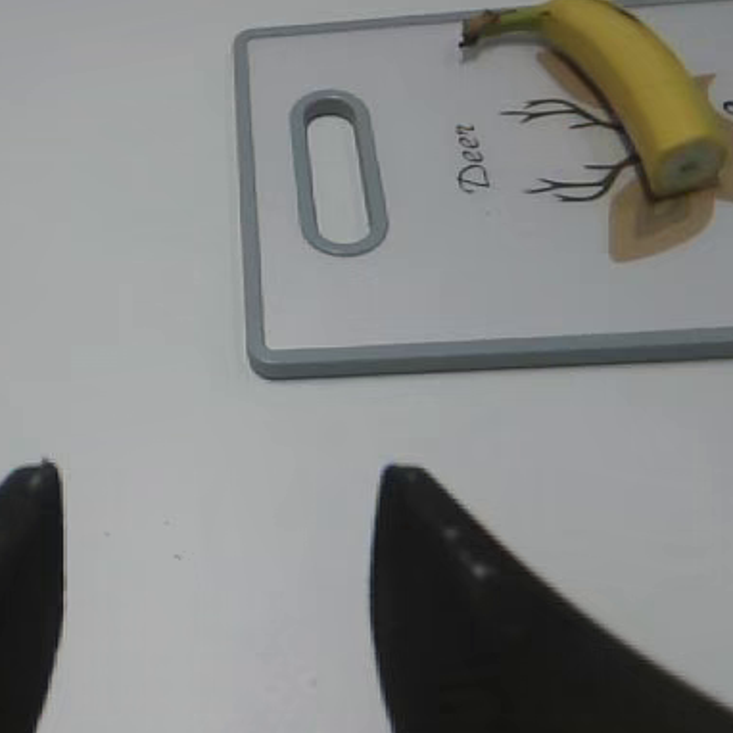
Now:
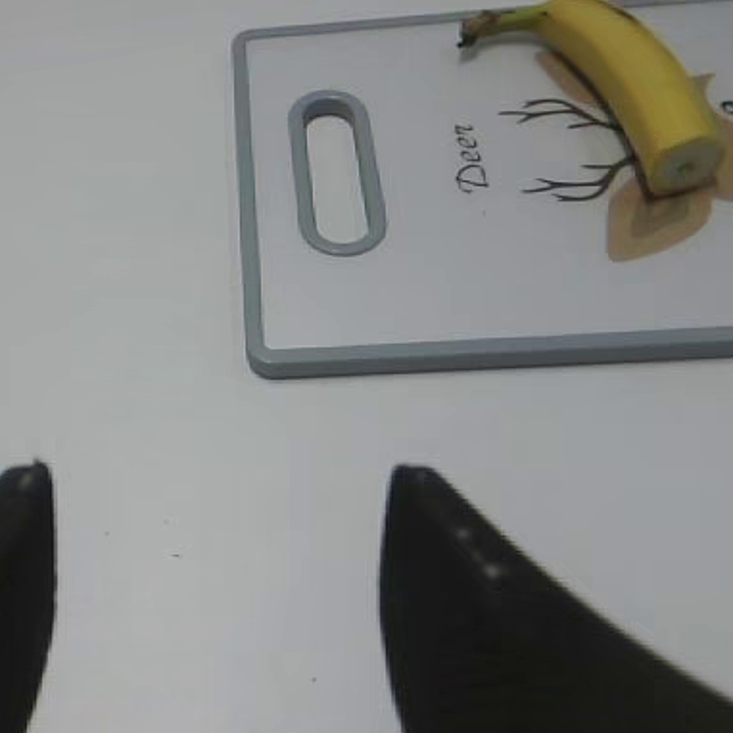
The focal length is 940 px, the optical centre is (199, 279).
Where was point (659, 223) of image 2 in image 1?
[661, 224]
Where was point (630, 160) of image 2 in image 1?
[632, 160]
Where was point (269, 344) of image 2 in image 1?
[270, 344]
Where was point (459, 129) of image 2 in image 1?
[461, 129]
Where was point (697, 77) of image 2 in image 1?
[699, 77]
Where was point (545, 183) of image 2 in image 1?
[547, 183]
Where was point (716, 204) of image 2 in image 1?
[718, 205]
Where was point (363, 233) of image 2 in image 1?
[365, 233]
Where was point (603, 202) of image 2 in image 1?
[605, 202]
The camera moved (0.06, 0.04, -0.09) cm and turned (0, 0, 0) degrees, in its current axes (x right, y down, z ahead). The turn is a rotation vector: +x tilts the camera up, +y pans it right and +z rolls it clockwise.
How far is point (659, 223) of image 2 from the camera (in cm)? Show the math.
Same point in image 1: (661, 224)
Lens distortion: small
With the camera's turn undone = (661, 224) rotated by (0, 0, 0) degrees = (661, 224)
Shift in x = 661 - 659 = 2 px, too small to triangulate
Estimated depth ≈ 41.9 cm
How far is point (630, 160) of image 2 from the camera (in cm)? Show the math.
Same point in image 1: (632, 160)
Lens distortion: small
With the camera's turn undone = (632, 160) rotated by (0, 0, 0) degrees = (632, 160)
Shift in x = 632 - 630 = 2 px, too small to triangulate
Estimated depth ≈ 44.4 cm
